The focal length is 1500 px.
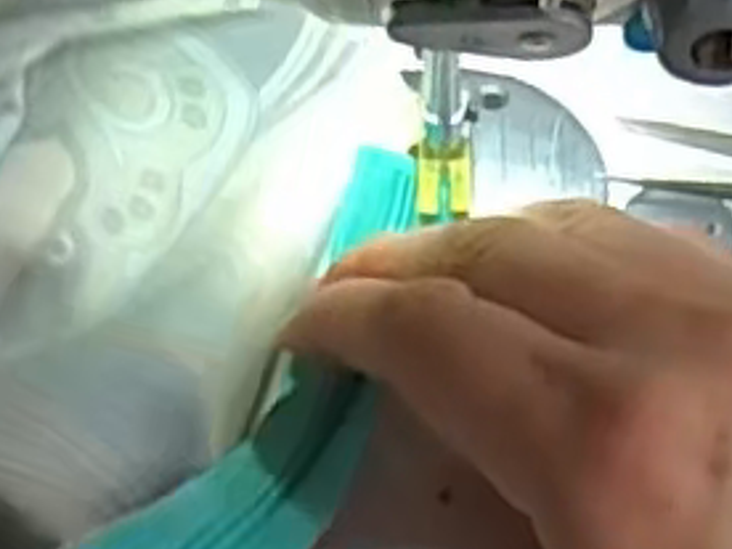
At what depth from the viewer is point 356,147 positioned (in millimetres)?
322

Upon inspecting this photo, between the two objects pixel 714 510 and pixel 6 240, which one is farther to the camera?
pixel 6 240

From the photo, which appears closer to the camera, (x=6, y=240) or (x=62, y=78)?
(x=6, y=240)

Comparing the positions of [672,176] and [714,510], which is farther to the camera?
[672,176]

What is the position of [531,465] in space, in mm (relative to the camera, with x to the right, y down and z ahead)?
(23, 27, 210)

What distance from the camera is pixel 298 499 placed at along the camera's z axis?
25.3cm

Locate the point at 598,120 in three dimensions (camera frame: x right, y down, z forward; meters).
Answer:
(0.051, -0.034, 0.327)

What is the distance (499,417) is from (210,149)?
0.13 m

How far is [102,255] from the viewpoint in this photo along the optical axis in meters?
0.30

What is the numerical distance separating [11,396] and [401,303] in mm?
70

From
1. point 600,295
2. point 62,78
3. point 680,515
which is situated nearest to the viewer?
point 680,515

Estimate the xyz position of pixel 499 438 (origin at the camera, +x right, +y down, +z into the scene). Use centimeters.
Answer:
(1.9, 2.3, 21.4)

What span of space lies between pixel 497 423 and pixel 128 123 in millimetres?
133

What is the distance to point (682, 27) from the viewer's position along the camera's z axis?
179 mm

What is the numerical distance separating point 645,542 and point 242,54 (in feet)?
0.58

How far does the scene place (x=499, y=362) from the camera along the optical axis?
0.22 meters

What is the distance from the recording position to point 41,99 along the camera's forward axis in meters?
0.31

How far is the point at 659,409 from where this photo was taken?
0.662ft

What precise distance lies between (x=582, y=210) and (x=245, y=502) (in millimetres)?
75

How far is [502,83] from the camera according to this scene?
335 millimetres

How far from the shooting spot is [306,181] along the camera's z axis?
312 millimetres

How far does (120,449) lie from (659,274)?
96 millimetres

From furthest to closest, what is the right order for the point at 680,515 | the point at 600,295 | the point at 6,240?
1. the point at 6,240
2. the point at 600,295
3. the point at 680,515
